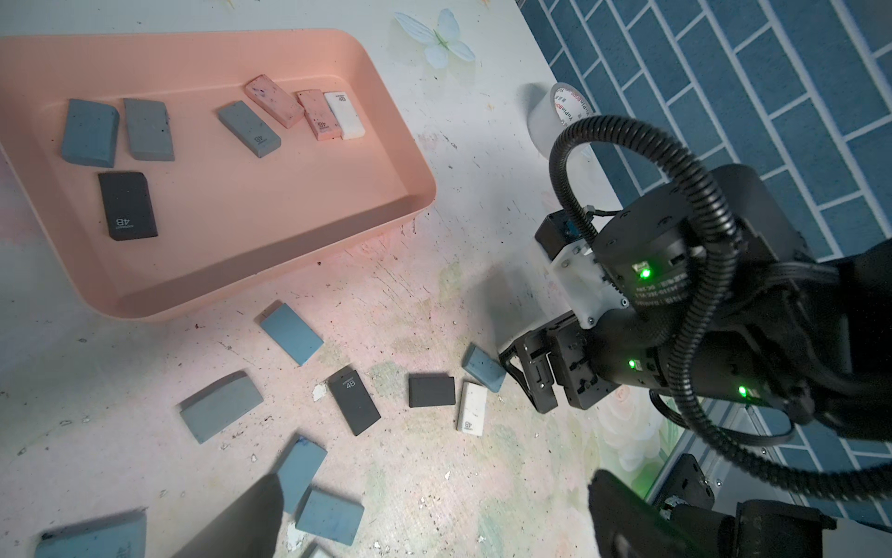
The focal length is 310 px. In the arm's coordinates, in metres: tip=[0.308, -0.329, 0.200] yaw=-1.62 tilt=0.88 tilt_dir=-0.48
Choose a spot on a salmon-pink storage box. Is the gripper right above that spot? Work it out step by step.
Salmon-pink storage box: pixel (241, 203)
Going straight down, the gripper lands at: (333, 433)
Offset right in the image ~ -0.092 m
Offset up in the image ~ 0.174 m
Image right, in the arm's axes = (cos(yaw), sin(yaw)) = (cos(-1.62), sin(-1.62)) = (-0.049, -0.999)
Image up, in the arm's axes = (-sin(yaw), cos(yaw)) = (0.999, -0.049)
Move = offset right * image right + offset up * image up = -0.092 * (-0.049, -0.999) + 0.174 * (0.999, -0.049) = (0.178, 0.083) m
New position = tip + move = (0.308, -0.329) + (0.178, 0.083) = (0.486, -0.246) m
Distance to move = sqrt(0.178**2 + 0.083**2) = 0.196 m
Lined up (within 0.02 m)? 0.196 >= 0.02, so no
